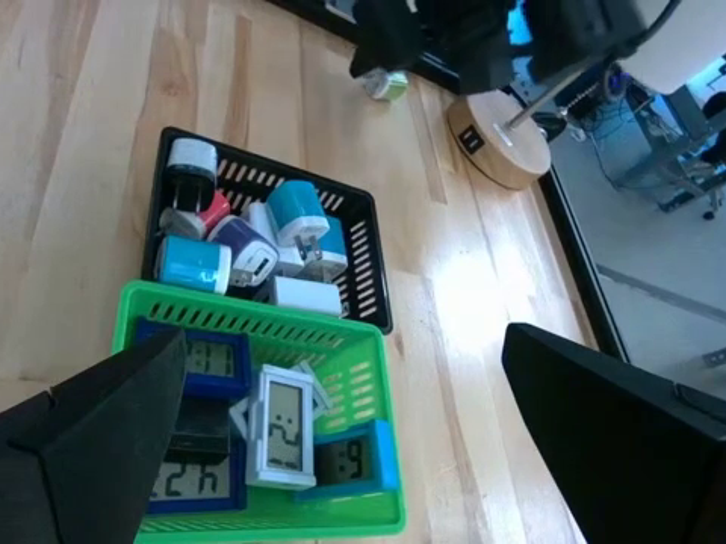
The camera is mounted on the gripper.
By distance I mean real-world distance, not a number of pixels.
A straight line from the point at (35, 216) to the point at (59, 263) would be 1.3 inches long.
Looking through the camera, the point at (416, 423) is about 14.2 inches away.
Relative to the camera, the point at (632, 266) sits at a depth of 112.2 inches.
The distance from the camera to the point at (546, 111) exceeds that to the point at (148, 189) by 15.0 inches.
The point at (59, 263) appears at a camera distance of 10.4 inches.
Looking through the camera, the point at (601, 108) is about 135.7 inches away.
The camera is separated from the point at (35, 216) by 10.5 inches.
